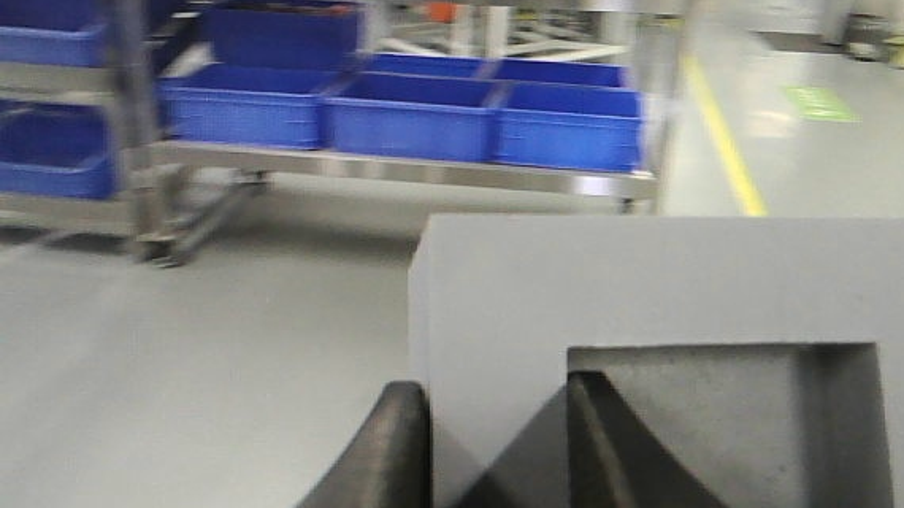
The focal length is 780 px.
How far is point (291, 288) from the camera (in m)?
2.29
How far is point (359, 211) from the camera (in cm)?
284.2
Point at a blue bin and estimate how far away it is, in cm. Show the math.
Location: (555, 127)
Opposite edges: (500, 123), (640, 132)
Apparent size = sqrt((640 - 500)^2 + (132 - 123)^2) = 140 px
Real size: about 38.1 cm
Depth = focal length * real size / apparent size = 780 * 38.1 / 140 = 212.3 cm
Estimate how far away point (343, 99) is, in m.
2.19
